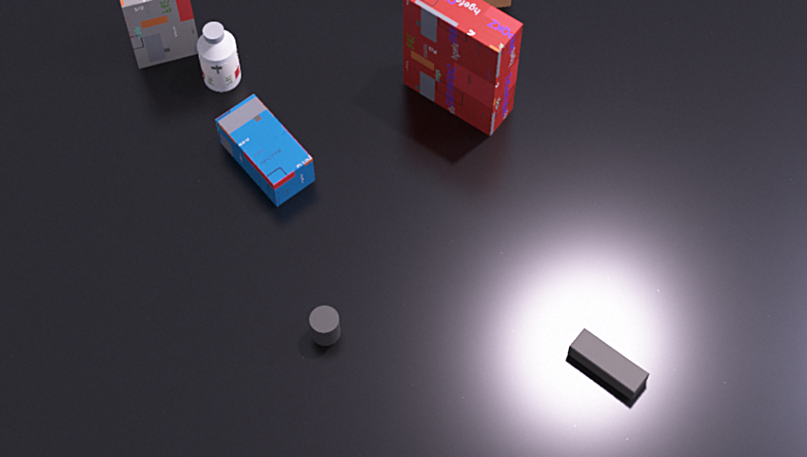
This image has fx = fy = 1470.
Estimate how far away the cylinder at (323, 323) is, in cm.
203.5
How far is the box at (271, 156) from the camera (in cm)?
210.8
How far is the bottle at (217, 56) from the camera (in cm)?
206.6
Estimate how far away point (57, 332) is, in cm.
202.8
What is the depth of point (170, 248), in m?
2.088
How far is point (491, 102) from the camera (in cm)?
209.4
